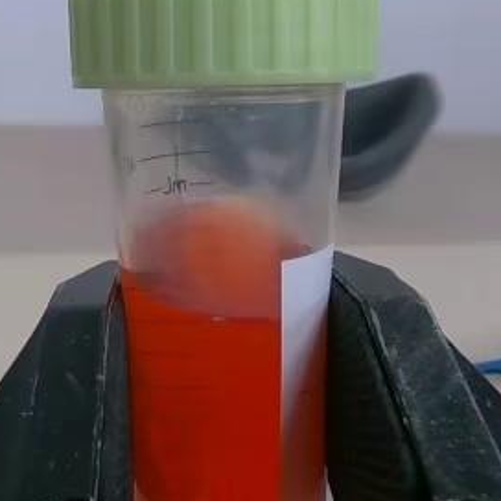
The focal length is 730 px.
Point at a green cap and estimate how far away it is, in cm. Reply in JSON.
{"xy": [210, 21], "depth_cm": 6.7}
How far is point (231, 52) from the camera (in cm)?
6.7
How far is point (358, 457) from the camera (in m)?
0.072
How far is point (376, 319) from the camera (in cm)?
7.3
